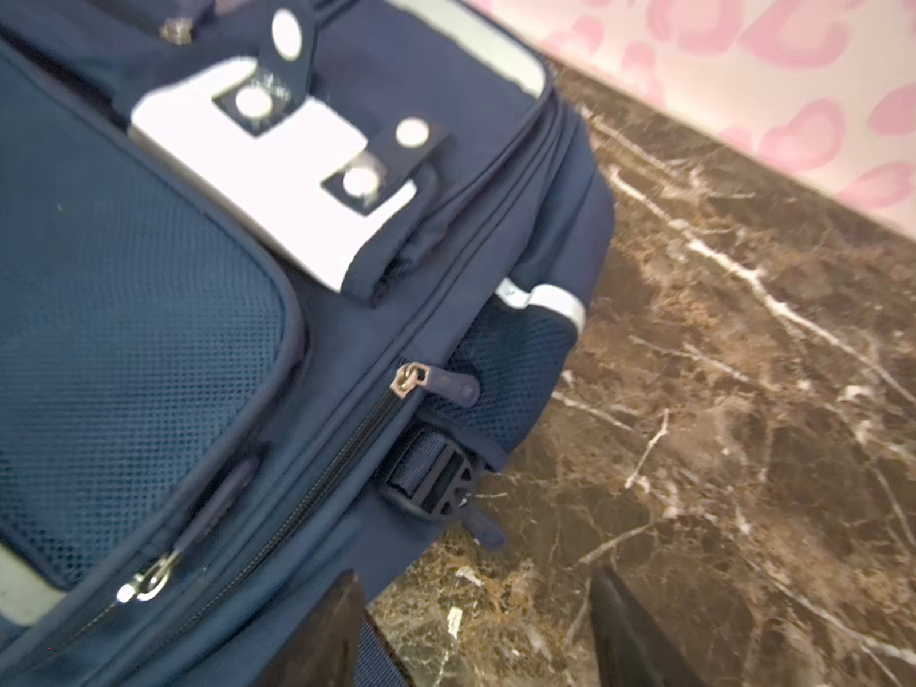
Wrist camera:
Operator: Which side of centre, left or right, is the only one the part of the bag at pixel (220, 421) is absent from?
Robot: right
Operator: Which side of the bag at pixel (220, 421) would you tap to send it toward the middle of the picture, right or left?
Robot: left
